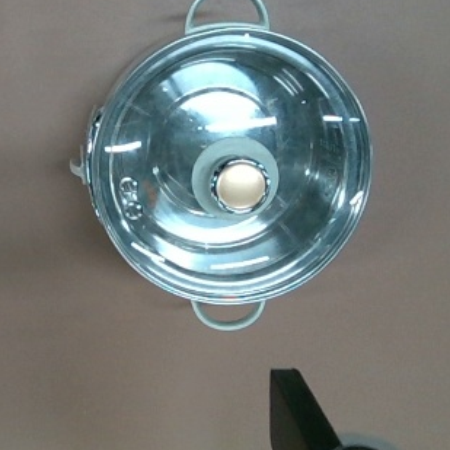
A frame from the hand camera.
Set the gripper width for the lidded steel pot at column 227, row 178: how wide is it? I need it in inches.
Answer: Best guess: 9.6 in.
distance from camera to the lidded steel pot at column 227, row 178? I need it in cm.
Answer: About 43.5 cm.
